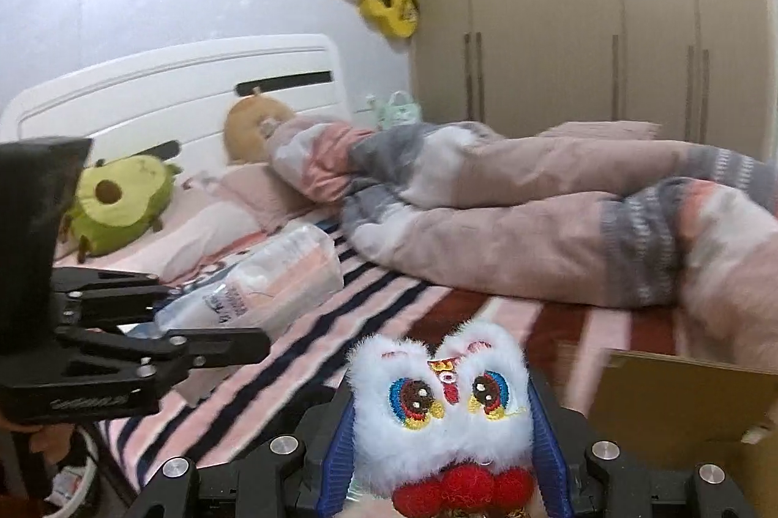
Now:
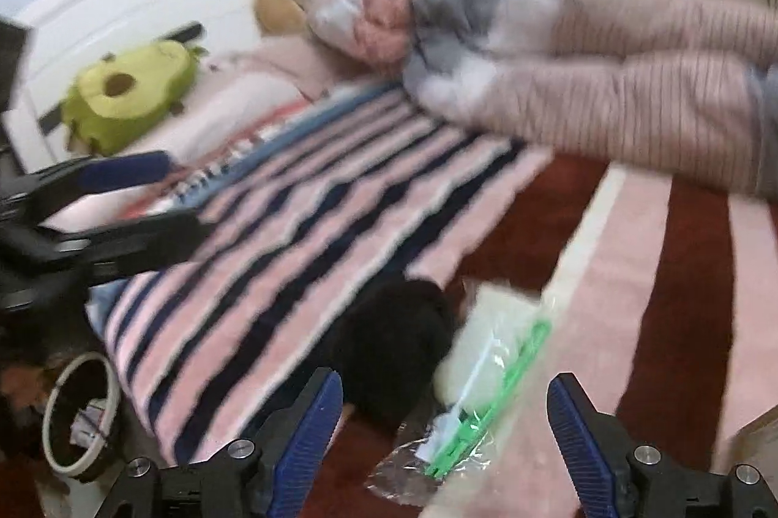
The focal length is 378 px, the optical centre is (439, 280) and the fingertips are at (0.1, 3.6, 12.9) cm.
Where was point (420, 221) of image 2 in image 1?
[339, 347]
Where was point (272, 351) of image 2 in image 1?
[233, 432]
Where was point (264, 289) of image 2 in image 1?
[228, 389]
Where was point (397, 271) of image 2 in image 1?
[320, 383]
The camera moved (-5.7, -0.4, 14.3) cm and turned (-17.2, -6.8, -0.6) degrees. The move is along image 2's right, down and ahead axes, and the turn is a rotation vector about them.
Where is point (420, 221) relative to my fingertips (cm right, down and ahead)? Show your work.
Same point in image 1: (339, 347)
Lens distortion: too large to triangulate
Depth: about 36.4 cm
Right of the camera = (x - centre x) * depth / focal length = (420 - 439) * 36.4 / 378 = -1.8 cm
Down from the camera = (y - centre y) * depth / focal length = (221 - 280) * 36.4 / 378 = -5.7 cm
Offset = (right, down, depth) - fingertips = (-1.8, -5.7, 36.4) - (0.1, 3.6, 12.9) = (-1.9, -9.3, 23.5) cm
If I closed now, would that point be between the fingertips? no
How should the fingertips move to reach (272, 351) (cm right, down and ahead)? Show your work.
Same point in image 1: (233, 432)
Lens distortion: too large to triangulate
Depth: about 28.0 cm
Right of the camera: about -13.4 cm
Down from the camera: about 5.7 cm
Offset = (right, down, depth) - fingertips = (-13.4, 5.7, 28.0) - (0.1, 3.6, 12.9) = (-13.5, 2.1, 15.1) cm
If I closed now, would that point be between the fingertips? no
